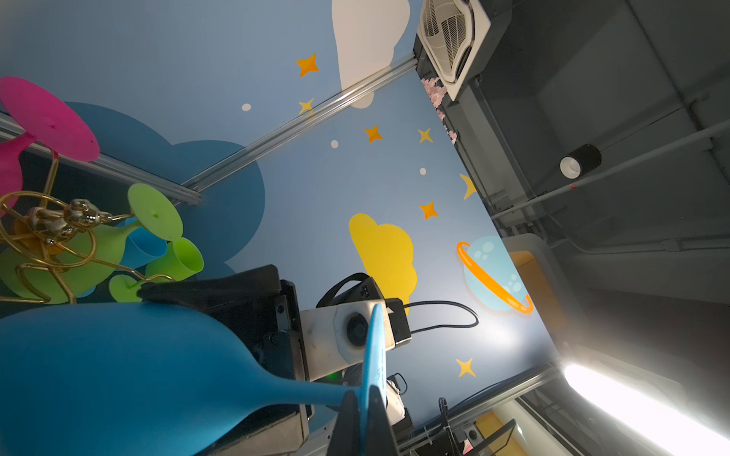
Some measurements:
Of the spot at pixel (x=81, y=423) and the spot at pixel (x=86, y=150), the one with the larger depth is the spot at pixel (x=86, y=150).
Of the spot at pixel (x=274, y=198) and the spot at pixel (x=297, y=76), the one with the larger depth is the spot at pixel (x=274, y=198).
Going straight from the spot at pixel (x=81, y=423) to the spot at pixel (x=200, y=176) covers 92 centimetres.
The actual distance between the spot at pixel (x=519, y=299) and the spot at pixel (x=86, y=150) is close to 100 centimetres.
